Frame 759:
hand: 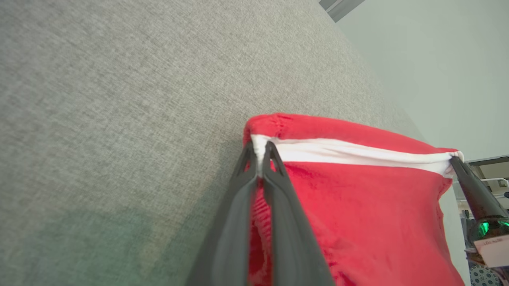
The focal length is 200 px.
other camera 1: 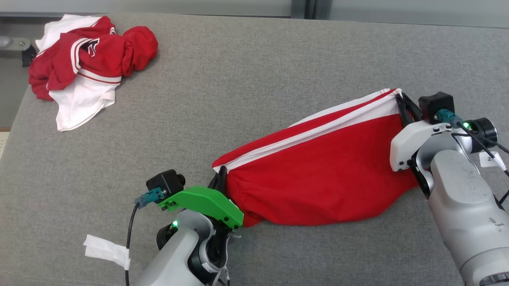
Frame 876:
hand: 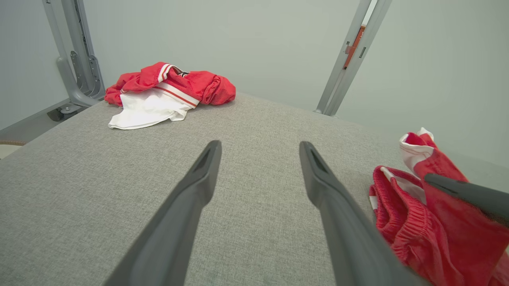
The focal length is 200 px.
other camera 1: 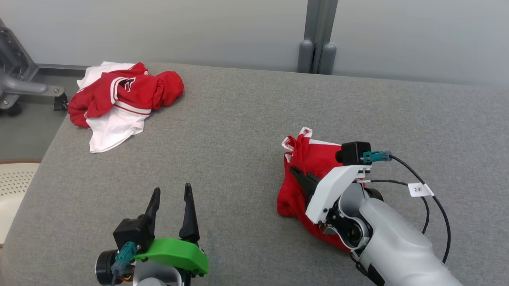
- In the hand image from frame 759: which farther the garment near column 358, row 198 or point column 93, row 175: garment near column 358, row 198
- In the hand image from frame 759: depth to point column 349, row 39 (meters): 0.591
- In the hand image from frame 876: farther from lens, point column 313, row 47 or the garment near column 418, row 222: point column 313, row 47
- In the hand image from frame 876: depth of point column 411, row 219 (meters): 0.175
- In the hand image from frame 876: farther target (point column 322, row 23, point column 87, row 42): point column 87, row 42
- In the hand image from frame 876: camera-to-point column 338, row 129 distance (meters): 0.407
